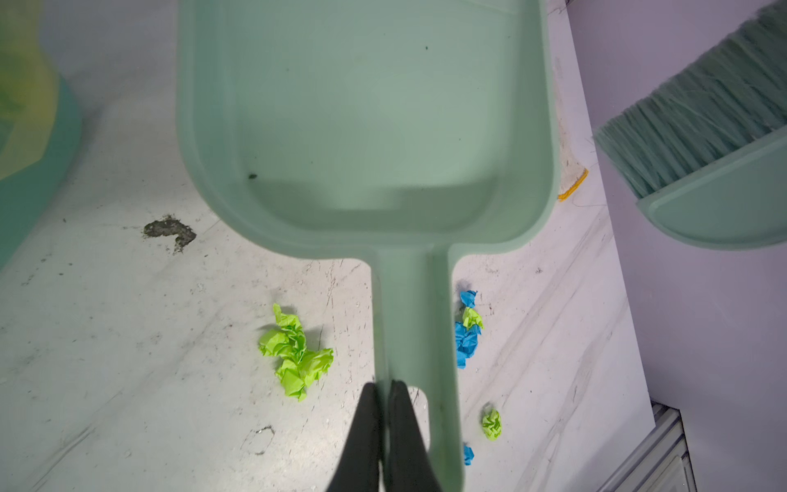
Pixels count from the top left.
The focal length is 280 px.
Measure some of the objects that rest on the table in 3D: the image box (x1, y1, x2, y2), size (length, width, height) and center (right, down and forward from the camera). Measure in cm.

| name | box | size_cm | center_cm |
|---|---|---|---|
| crumpled green paper | [259, 304, 334, 401] | [6.5, 4.4, 2.2] | [-8.5, 8.2, 22.8] |

